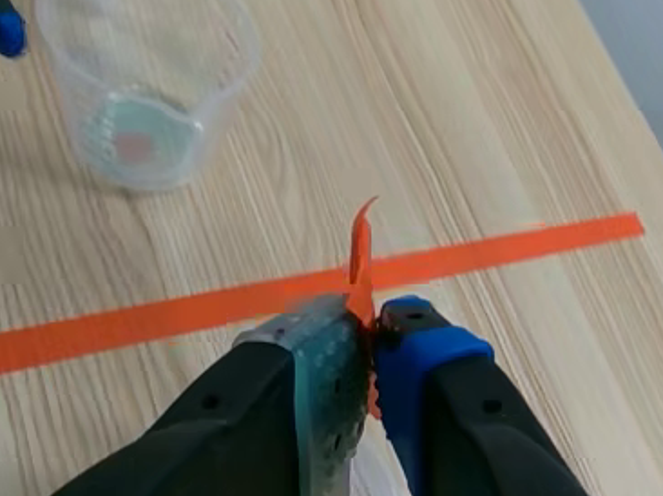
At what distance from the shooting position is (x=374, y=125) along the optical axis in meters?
0.466

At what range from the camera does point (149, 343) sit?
14.02 inches

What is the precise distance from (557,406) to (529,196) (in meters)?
0.149

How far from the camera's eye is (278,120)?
17.58 inches

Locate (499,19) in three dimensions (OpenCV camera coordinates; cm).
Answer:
(13.2, -17.9, 55.7)

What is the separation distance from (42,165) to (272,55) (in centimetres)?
15.8

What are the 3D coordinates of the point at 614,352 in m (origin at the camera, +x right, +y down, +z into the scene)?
(0.182, 0.066, 0.432)

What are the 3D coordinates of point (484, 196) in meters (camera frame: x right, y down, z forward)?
(0.101, -0.034, 0.463)

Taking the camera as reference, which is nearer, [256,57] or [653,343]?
[256,57]

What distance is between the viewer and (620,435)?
40.3cm

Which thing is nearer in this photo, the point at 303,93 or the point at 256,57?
the point at 256,57

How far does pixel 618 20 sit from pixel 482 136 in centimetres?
62.6

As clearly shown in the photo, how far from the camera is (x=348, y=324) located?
0.411 feet

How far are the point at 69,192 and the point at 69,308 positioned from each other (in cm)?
6.5

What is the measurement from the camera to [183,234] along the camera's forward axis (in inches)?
15.39

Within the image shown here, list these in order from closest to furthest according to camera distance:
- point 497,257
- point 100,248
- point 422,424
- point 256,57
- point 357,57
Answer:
1. point 422,424
2. point 256,57
3. point 100,248
4. point 497,257
5. point 357,57

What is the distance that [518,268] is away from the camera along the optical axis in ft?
1.452

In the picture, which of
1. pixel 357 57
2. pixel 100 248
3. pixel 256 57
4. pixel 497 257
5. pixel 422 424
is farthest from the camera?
pixel 357 57

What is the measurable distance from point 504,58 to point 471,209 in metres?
0.149

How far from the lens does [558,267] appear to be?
0.452 m

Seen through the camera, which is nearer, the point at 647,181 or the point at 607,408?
the point at 607,408

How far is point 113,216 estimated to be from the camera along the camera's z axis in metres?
0.385

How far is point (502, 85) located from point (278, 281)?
244mm
